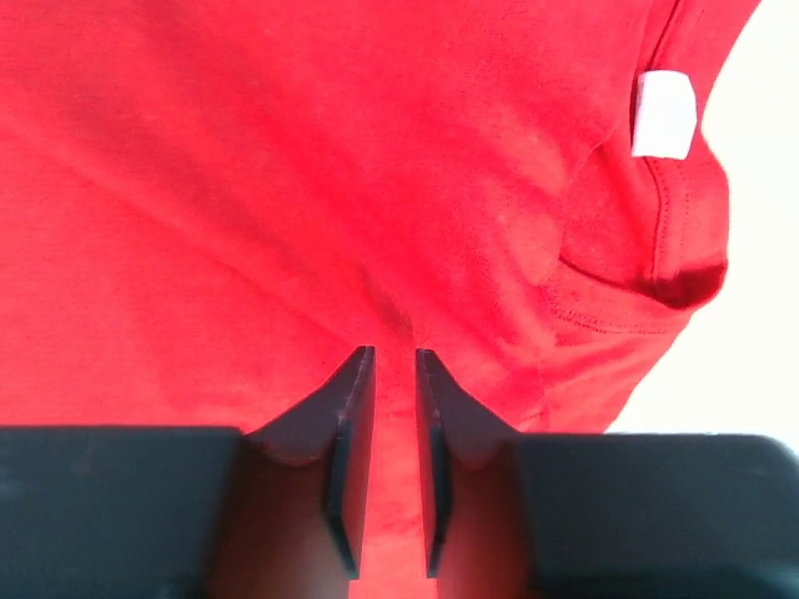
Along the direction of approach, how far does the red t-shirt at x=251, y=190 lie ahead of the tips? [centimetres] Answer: 3.4 centimetres
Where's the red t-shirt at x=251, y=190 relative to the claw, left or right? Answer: left
